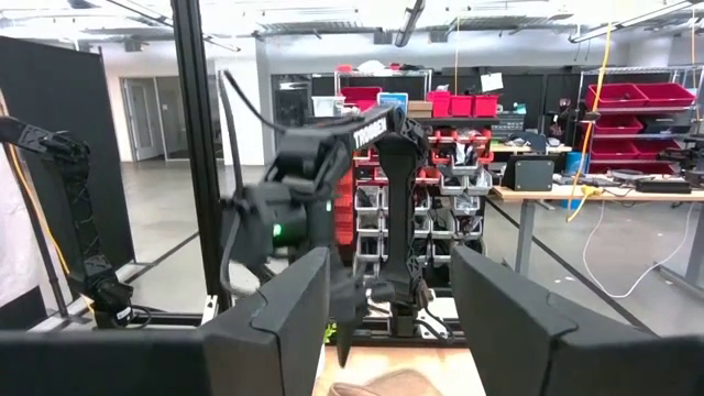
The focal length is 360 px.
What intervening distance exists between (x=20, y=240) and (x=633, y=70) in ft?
20.575

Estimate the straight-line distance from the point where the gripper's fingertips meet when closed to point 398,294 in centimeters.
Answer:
57.7

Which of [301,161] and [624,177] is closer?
[301,161]

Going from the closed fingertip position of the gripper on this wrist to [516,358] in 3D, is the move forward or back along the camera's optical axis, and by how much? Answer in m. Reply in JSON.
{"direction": "back", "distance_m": 0.039}

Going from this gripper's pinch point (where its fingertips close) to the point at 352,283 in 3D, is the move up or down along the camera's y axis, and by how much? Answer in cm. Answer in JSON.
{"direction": "down", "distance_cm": 6.7}

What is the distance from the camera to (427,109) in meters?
2.167

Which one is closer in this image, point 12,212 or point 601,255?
point 12,212

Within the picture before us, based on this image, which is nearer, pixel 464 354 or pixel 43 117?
pixel 464 354

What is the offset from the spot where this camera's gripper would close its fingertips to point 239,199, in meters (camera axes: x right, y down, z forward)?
(-0.119, -0.019, 0.228)

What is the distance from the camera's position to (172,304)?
93.53 inches

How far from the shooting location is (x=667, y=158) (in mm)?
4188

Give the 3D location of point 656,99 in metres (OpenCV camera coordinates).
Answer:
(3.731, -1.245, 4.342)

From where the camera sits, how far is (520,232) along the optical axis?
2553 millimetres

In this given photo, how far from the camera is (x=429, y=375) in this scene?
0.624 meters

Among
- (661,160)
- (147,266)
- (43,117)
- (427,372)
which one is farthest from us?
(661,160)

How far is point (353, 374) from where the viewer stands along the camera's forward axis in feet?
2.067

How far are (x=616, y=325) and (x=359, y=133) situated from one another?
403mm

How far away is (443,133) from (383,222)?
0.675 m

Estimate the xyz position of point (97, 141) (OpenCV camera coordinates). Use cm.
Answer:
(-190.3, -44.0, 262.0)

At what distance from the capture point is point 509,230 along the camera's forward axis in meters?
3.643

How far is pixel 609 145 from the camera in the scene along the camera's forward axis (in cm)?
450.0

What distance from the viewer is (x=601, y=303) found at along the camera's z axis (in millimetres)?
2342

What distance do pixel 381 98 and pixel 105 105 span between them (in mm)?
2170

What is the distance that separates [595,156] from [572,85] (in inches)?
37.73

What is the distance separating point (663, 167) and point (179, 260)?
216.33 inches

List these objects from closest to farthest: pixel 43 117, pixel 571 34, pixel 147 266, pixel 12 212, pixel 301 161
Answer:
pixel 301 161 < pixel 12 212 < pixel 43 117 < pixel 147 266 < pixel 571 34

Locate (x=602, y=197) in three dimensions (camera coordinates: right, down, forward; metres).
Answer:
(1.472, -0.018, 2.087)
